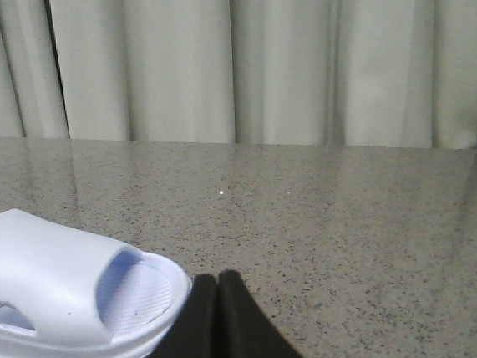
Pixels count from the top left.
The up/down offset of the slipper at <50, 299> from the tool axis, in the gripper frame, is 5.4 cm down.
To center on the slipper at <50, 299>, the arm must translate left.
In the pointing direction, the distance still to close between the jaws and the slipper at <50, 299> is 8.1 cm.
